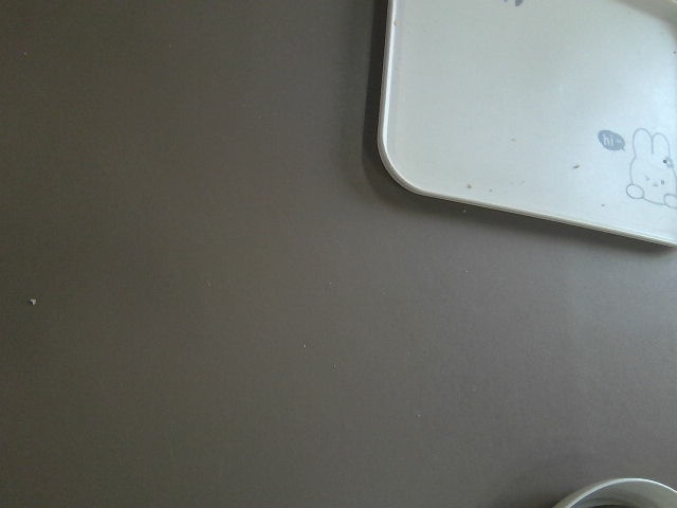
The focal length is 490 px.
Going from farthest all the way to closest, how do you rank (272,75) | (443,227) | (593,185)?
(593,185) > (443,227) > (272,75)

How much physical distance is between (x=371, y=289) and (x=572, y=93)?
9.21 inches

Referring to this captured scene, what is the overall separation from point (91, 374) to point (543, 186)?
31.5 cm

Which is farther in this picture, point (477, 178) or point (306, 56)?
point (477, 178)

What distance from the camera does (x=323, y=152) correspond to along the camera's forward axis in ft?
1.00

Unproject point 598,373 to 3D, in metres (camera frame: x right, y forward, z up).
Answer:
(0.187, 0.355, -0.084)

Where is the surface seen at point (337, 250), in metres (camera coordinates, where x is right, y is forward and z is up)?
(-0.001, 0.299, 0.004)

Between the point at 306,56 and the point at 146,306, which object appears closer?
the point at 146,306

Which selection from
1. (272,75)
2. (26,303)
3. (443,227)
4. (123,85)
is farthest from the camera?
(443,227)

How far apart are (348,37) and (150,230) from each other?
0.18m

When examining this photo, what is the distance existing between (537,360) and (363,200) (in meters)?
0.16

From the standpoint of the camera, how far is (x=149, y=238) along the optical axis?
0.26 meters

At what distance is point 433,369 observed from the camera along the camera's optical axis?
30.9 cm

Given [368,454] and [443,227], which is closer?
[368,454]

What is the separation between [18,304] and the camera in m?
0.24

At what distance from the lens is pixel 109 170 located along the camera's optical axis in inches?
10.25

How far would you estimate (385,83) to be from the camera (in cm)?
32.2

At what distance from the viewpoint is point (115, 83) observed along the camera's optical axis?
0.27 metres

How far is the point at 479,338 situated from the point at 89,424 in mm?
233

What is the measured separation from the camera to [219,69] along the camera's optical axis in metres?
0.29

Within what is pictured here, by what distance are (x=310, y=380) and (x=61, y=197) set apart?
0.16 meters

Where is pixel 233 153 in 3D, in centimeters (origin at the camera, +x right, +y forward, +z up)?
(-6.1, 28.5, 6.0)

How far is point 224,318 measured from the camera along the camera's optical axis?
27.0 centimetres
